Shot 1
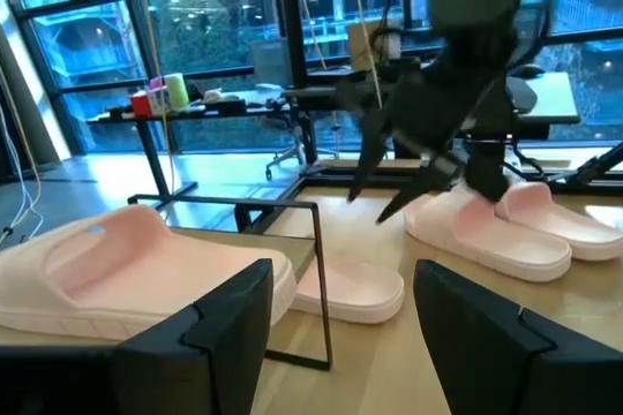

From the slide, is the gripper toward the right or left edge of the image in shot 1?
Right.
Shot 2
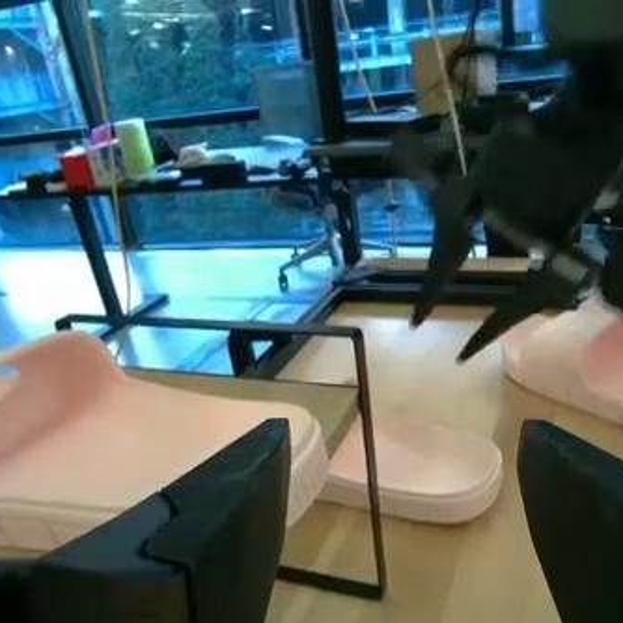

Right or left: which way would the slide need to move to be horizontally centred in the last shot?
Right.
